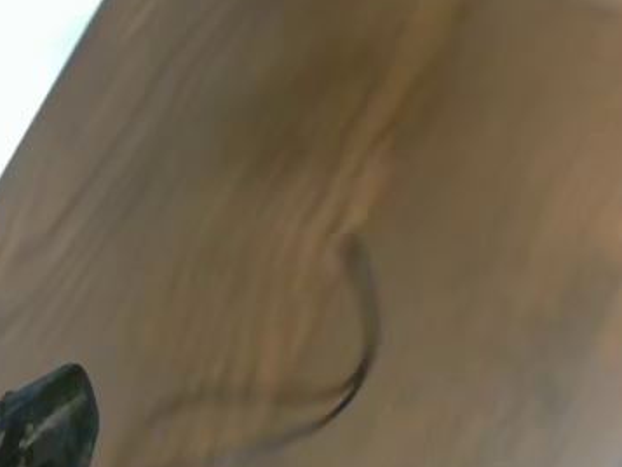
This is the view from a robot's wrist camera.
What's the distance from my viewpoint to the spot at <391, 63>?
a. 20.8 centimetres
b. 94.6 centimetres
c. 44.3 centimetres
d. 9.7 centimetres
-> c. 44.3 centimetres
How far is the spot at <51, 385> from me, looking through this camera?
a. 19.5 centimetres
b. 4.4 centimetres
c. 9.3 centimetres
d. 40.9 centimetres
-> c. 9.3 centimetres
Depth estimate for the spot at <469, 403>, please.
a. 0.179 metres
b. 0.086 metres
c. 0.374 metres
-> c. 0.374 metres
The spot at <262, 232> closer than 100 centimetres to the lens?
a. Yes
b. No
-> a. Yes
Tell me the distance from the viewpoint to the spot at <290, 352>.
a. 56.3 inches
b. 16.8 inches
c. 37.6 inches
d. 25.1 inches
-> b. 16.8 inches
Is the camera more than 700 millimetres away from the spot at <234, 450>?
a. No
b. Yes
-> a. No
